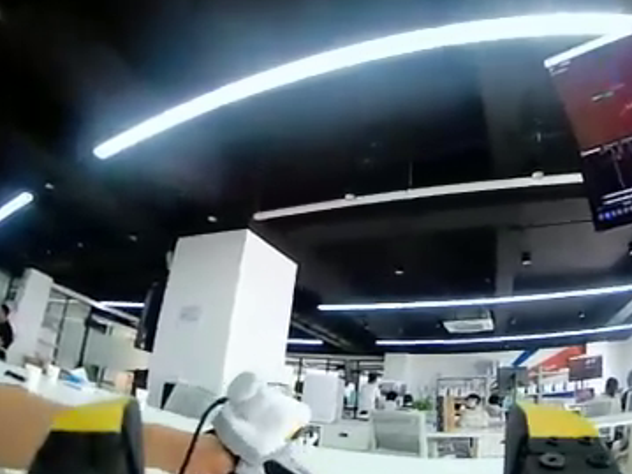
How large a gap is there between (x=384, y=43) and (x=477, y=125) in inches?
52.84

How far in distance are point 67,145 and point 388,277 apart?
4254 millimetres

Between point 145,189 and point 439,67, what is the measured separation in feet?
10.280

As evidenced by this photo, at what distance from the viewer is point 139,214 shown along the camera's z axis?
4.116 meters

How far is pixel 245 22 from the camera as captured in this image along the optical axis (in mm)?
2131

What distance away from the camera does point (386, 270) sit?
4.729 meters

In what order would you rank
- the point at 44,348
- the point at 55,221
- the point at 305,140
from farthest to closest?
1. the point at 44,348
2. the point at 55,221
3. the point at 305,140

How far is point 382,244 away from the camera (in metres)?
4.234

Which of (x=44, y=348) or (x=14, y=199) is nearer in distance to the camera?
(x=14, y=199)

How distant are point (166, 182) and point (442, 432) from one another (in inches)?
134.16

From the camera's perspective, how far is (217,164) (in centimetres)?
336.6

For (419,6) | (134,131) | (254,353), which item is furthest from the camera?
(254,353)

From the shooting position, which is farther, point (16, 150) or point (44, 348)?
point (44, 348)

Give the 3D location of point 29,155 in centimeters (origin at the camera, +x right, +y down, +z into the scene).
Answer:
(-331.9, -96.0, 325.9)

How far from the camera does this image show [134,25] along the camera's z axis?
2.116 m

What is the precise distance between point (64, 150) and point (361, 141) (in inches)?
121.31

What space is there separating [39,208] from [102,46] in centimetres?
308.9

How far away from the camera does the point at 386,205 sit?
11.892ft

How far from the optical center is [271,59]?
2383 millimetres

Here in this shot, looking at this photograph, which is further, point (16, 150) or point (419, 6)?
point (16, 150)

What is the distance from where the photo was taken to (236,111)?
111.12 inches

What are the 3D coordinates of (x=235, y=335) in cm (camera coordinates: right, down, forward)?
(-77.7, 94.0, 340.1)

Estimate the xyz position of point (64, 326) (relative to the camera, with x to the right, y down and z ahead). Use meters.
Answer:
(-4.361, 1.514, 5.187)
